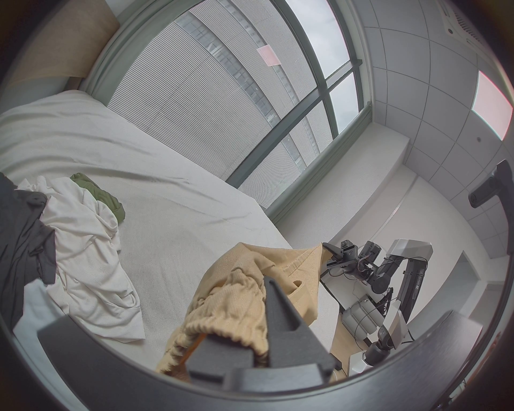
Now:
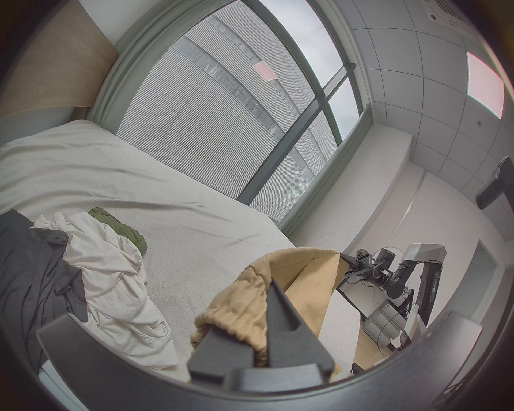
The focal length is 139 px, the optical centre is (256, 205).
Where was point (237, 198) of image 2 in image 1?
[226, 180]
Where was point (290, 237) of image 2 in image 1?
[277, 224]
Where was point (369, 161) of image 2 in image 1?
[362, 158]
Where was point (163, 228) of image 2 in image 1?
[145, 199]
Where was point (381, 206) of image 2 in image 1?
[369, 204]
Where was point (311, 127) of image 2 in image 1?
[309, 117]
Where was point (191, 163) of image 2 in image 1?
[182, 140]
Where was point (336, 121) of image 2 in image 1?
[335, 114]
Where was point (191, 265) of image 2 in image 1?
[169, 238]
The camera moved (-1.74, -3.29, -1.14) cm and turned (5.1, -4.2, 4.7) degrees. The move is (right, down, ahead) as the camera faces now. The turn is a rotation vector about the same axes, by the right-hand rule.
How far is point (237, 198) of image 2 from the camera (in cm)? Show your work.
Same point in image 1: (226, 180)
Lens distortion: small
Corrected for the turn = (226, 180) rotated by (-5.1, 4.2, -4.7) degrees = (235, 195)
Shift in y = 195 - 198 = -3 px, too small to triangulate
Depth by eye ~ 161.6 cm
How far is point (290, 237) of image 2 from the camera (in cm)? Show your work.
Same point in image 1: (277, 224)
Lens distortion: small
Corrected for the turn = (277, 224) rotated by (-5.1, 4.2, -4.7) degrees = (290, 235)
Shift in y = 235 - 237 = -2 px, too small to triangulate
Depth by eye ~ 217.3 cm
